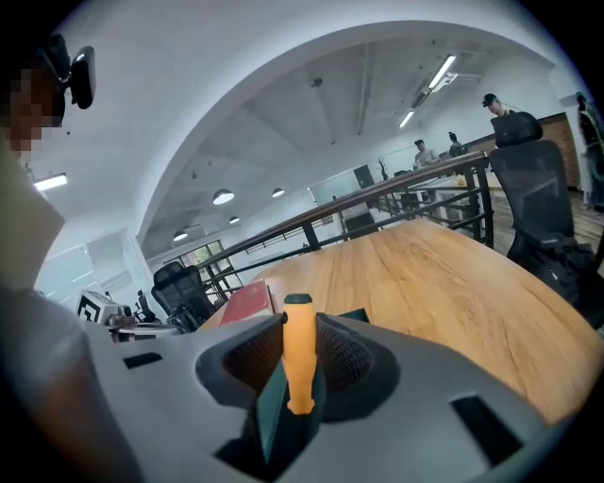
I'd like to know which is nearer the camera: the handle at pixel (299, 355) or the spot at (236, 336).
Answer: The spot at (236, 336)
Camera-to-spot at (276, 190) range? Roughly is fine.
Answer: Approximately 5391 mm
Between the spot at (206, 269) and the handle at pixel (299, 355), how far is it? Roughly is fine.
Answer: Approximately 1706 mm
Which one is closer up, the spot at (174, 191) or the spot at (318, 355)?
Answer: The spot at (318, 355)
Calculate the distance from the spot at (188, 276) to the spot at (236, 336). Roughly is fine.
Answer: Approximately 1469 mm
